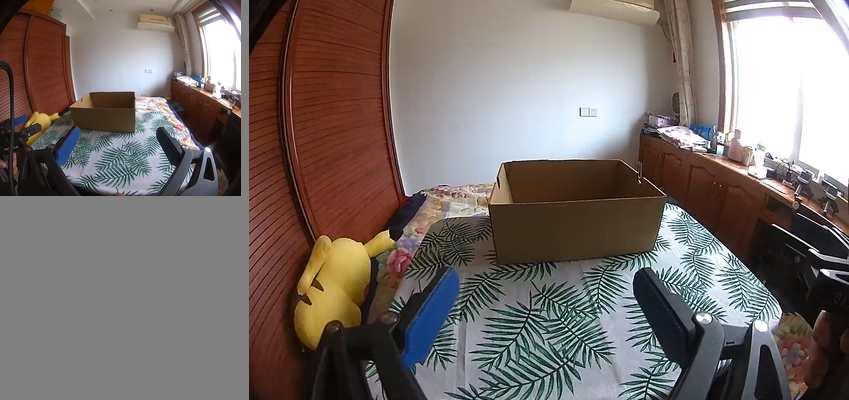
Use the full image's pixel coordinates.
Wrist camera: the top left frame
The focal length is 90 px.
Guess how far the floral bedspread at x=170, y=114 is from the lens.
0.97 m
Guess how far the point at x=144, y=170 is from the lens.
0.21 m
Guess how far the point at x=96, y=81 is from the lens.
2.23 m
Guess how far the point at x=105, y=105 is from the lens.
0.62 m
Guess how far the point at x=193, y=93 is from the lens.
1.14 m
